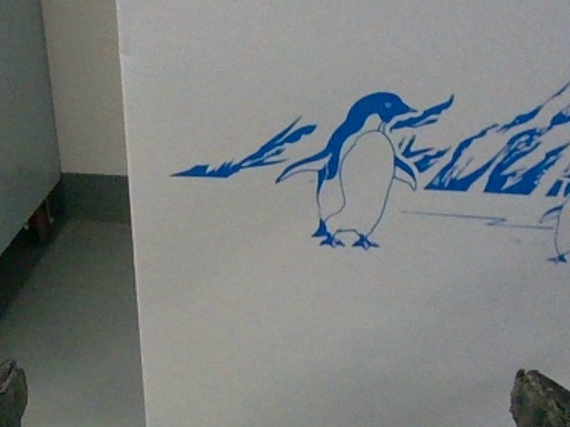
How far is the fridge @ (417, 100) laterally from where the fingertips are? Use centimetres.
right: 12.9
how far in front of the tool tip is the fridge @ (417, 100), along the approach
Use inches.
13.0
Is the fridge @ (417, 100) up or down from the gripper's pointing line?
down
